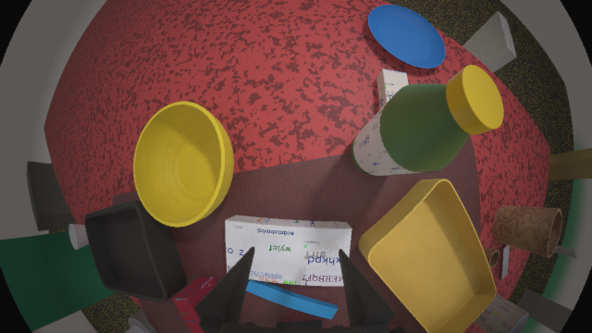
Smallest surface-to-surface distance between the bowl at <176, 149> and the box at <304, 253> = 1.6 cm
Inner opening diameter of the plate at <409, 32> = 13.3 cm
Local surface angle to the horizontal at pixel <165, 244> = 90 degrees
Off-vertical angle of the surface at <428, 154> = 26 degrees
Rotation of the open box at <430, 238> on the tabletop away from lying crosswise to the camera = 50 degrees
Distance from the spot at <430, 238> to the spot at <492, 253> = 14.5 cm
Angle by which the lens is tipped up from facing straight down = 6 degrees
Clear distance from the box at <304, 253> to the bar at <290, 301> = 1.5 cm
